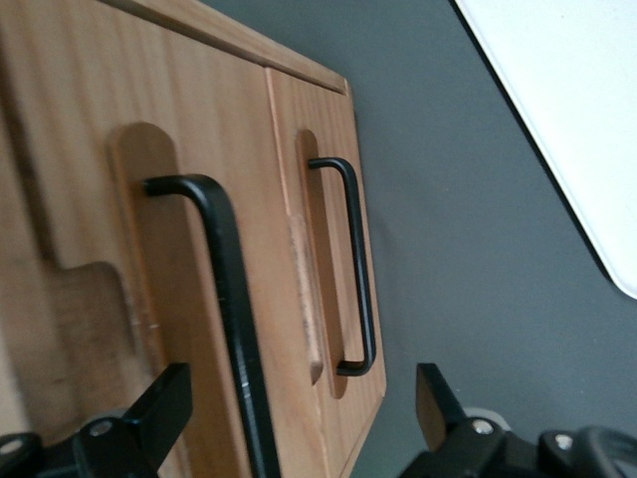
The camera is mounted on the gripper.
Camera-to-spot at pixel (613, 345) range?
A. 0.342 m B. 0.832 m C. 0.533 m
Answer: A. 0.342 m
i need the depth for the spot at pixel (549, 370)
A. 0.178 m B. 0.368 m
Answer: B. 0.368 m
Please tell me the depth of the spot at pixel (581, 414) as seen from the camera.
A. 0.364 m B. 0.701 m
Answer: A. 0.364 m
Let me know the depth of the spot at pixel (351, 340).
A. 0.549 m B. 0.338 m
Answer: B. 0.338 m
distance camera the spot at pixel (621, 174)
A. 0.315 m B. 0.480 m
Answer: A. 0.315 m
